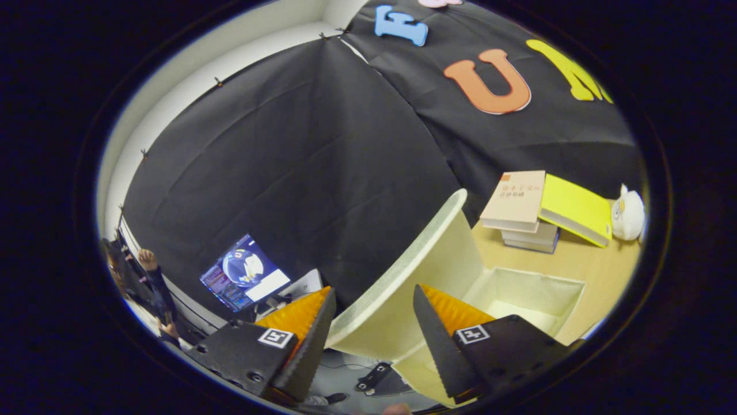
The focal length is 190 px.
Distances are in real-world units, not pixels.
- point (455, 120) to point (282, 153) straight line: 80cm
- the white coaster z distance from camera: white coaster not visible
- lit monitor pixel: (244, 271)
